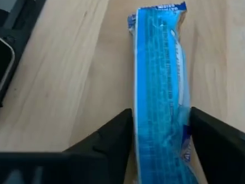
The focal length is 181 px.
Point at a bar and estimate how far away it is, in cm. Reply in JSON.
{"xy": [160, 66], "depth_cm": 8.6}
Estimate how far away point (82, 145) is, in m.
0.06
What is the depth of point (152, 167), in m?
0.07
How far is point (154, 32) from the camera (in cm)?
9.2
